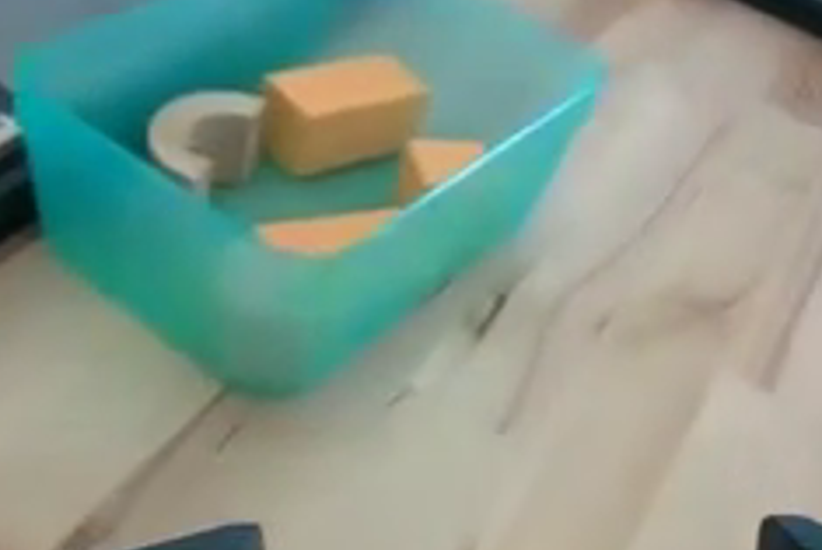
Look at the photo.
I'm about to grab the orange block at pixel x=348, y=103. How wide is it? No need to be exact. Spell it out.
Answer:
Four centimetres.
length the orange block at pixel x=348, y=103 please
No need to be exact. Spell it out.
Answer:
Seven centimetres.
